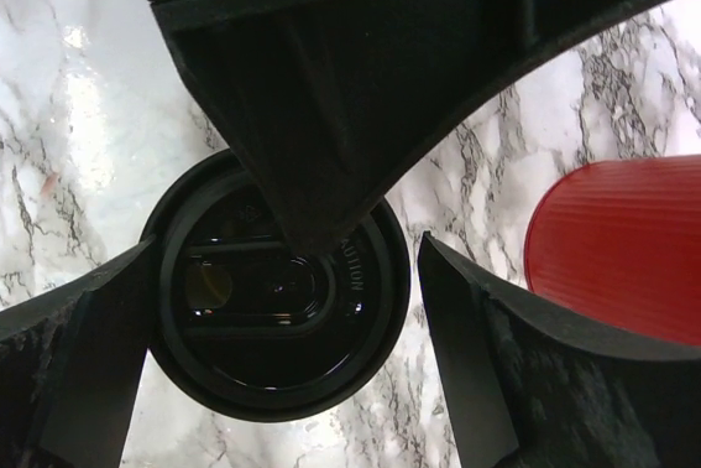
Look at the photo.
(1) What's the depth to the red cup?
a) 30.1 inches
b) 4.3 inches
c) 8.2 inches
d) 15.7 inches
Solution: c
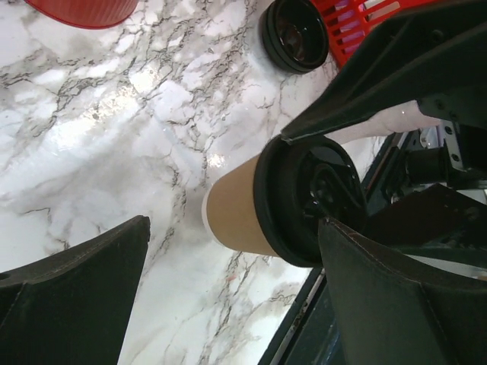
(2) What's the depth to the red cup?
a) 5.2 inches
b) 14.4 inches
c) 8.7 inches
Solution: c
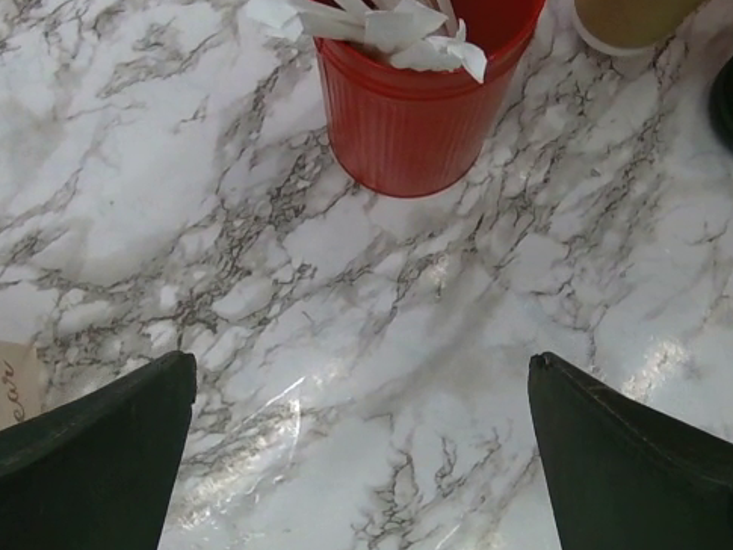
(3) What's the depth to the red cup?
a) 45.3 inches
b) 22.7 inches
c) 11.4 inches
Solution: c
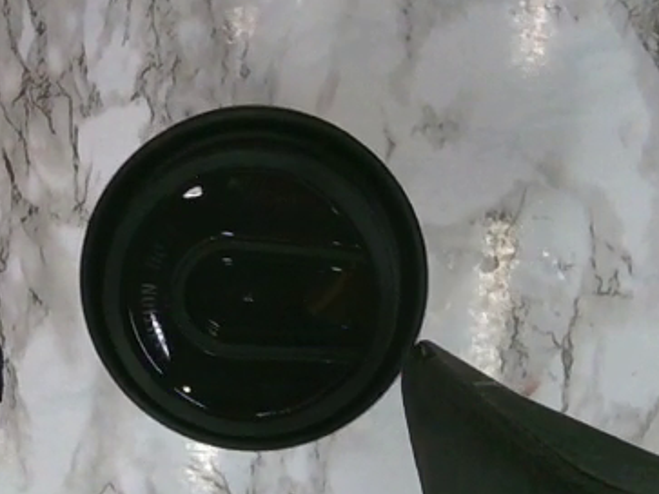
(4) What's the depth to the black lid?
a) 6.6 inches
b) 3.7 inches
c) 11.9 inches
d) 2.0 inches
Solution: a
